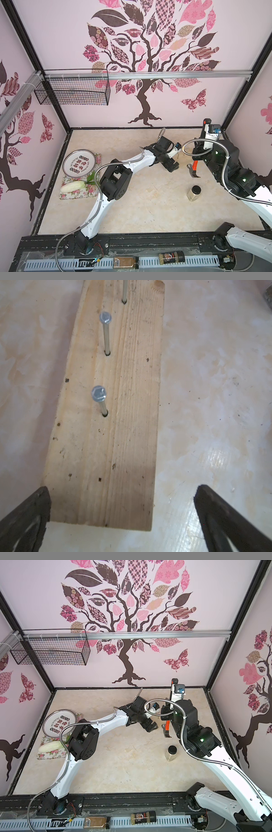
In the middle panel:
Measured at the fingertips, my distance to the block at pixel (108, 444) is 3 centimeters.
